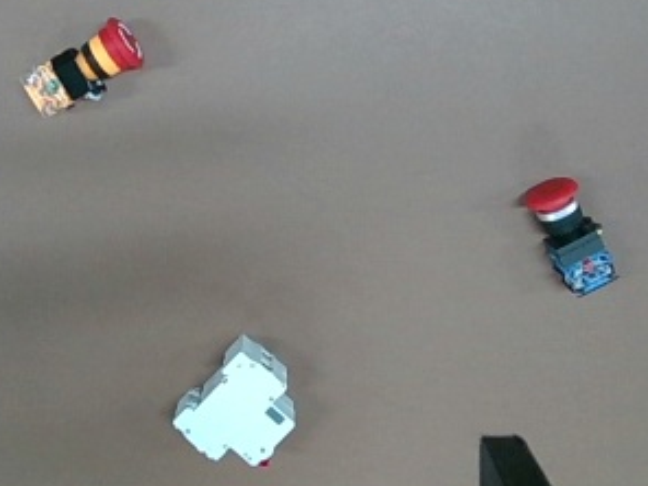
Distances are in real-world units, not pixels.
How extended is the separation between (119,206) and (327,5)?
0.673 feet

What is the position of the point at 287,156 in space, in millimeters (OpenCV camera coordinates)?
(-26, -62, 599)

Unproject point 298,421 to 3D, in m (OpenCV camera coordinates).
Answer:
(-0.019, 0.131, 0.650)

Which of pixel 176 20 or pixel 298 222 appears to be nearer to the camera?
pixel 176 20

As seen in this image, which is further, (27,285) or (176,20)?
(27,285)

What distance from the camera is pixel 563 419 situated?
65.8cm

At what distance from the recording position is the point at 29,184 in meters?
0.596

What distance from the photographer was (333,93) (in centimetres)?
58.9

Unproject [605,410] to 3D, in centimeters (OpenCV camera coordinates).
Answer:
(20.9, 12.3, 65.8)

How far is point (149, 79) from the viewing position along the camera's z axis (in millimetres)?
581

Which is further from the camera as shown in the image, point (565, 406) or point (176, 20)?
point (565, 406)

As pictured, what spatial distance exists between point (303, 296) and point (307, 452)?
0.397 feet

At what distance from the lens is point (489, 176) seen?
0.608 meters

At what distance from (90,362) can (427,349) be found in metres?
0.248

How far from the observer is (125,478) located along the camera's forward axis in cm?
65.5

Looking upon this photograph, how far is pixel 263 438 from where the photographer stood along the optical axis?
24.26 inches

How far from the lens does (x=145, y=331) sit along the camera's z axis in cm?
62.7

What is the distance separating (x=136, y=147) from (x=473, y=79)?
0.795 feet

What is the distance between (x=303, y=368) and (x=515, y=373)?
15.7cm

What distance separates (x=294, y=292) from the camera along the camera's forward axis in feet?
2.048

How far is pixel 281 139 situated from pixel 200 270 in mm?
112

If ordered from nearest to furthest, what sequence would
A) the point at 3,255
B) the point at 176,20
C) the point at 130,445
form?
the point at 176,20 → the point at 3,255 → the point at 130,445

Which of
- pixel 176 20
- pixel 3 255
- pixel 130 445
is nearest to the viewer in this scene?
pixel 176 20
